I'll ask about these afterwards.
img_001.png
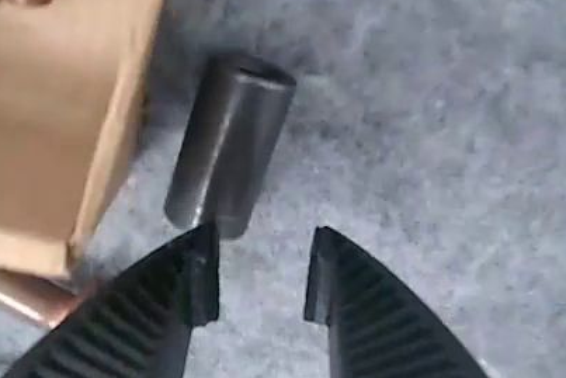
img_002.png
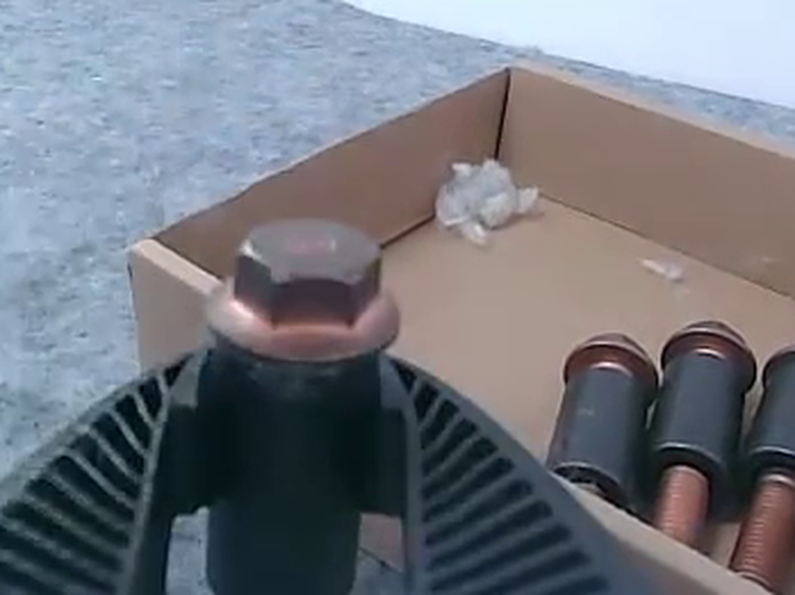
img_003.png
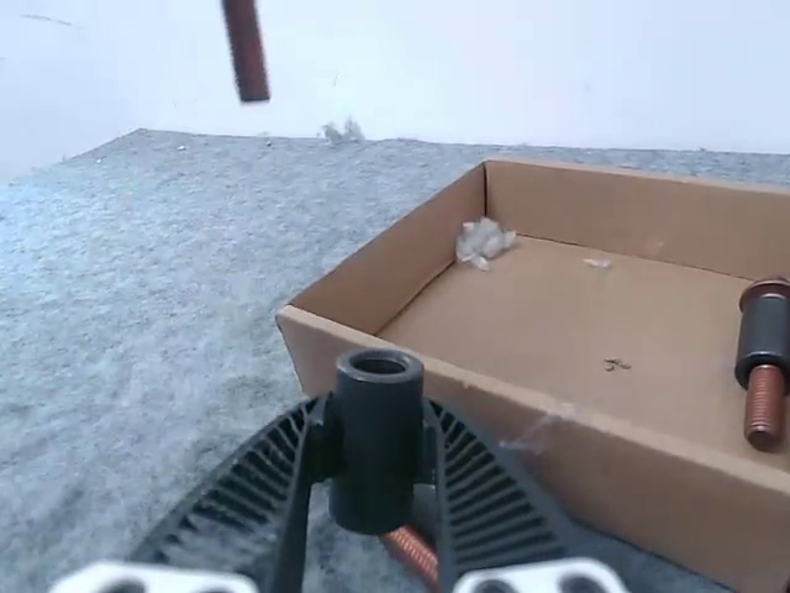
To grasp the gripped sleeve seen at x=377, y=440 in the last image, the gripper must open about 0.017 m.
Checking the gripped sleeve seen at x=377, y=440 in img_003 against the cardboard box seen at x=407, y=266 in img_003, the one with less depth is the gripped sleeve.
